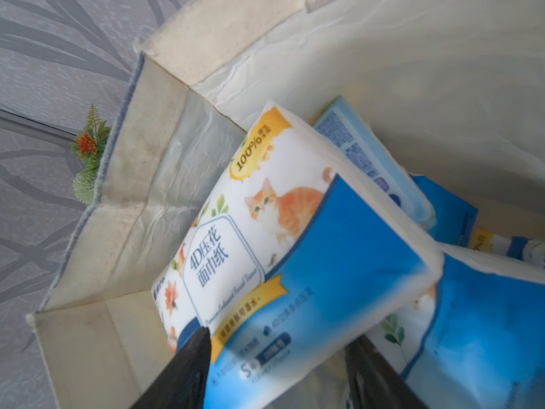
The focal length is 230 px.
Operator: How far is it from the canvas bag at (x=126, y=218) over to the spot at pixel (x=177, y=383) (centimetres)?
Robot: 10.0 centimetres.
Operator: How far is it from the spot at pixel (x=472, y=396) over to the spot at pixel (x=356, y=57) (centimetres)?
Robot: 17.3 centimetres.
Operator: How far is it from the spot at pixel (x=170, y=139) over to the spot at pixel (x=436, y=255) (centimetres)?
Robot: 13.8 centimetres.
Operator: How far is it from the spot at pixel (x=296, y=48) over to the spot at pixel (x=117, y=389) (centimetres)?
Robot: 19.5 centimetres.
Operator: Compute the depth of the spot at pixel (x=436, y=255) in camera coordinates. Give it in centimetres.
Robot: 7.1 centimetres.
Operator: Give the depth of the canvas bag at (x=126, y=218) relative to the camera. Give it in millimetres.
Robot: 135 millimetres.
